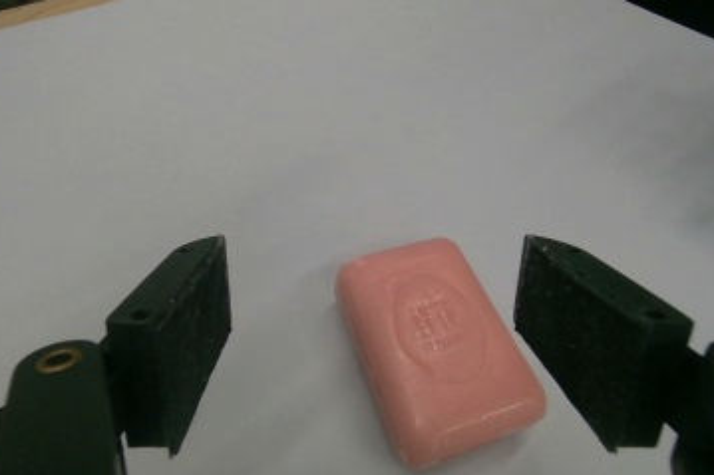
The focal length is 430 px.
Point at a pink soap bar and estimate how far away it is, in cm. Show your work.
Location: (456, 386)
Endpoints: (399, 247), (478, 444)
Size in the image = sqrt((478 - 399)^2 + (444 - 247)^2) = 212 px
Real size ≈ 7.4 cm
Distance from the camera = focal length * real size / size in the image = 430 * 7.4 / 212 = 15.0 cm
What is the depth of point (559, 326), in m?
0.085
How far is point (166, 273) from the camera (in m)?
0.082
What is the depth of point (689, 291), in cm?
20.1
